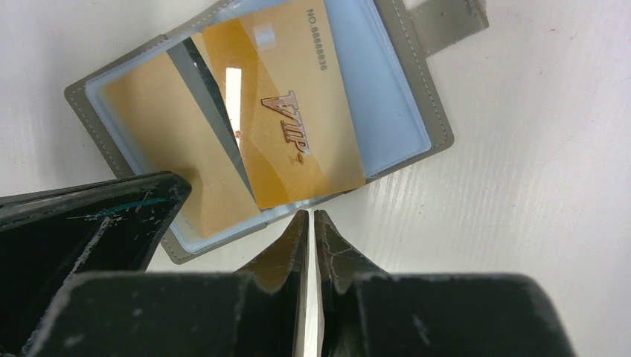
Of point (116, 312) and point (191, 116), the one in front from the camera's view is point (116, 312).
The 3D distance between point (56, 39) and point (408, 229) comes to 7.8 in.
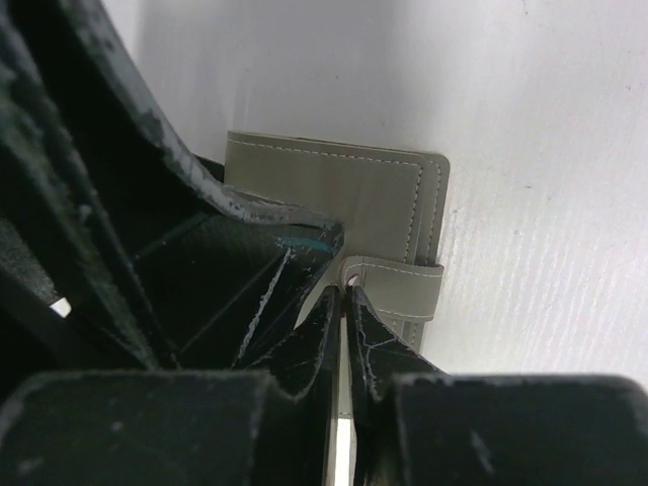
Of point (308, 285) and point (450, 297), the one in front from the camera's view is point (308, 285).
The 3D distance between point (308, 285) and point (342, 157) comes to 1.9 in.
